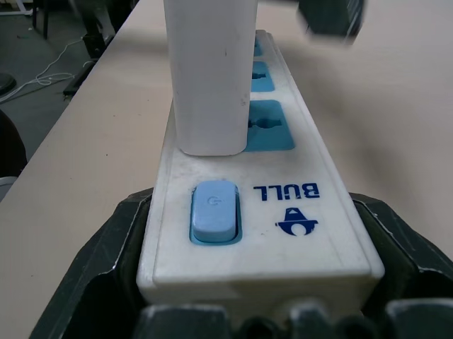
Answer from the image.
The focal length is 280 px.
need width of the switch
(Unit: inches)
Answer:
0.4
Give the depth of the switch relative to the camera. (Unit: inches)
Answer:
2.7
